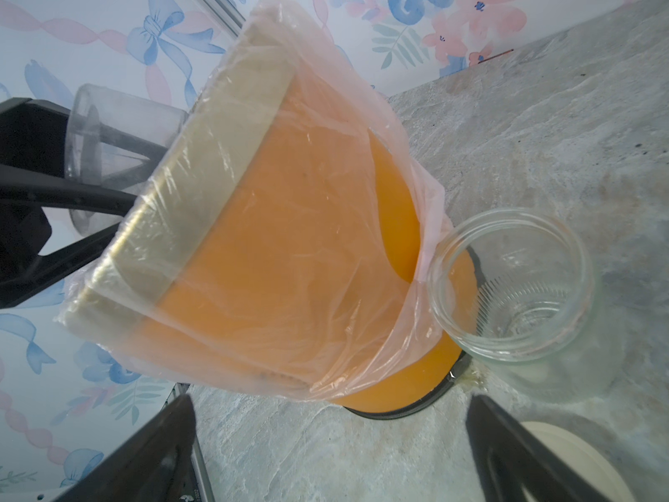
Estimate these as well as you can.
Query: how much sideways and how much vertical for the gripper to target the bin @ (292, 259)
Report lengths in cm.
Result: Left by 2.3cm / up by 2.2cm.
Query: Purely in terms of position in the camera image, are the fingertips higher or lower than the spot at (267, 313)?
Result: Lower.
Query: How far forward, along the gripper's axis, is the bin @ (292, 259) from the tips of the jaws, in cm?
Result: 5.9cm.
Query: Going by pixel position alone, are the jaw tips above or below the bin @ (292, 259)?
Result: Below.
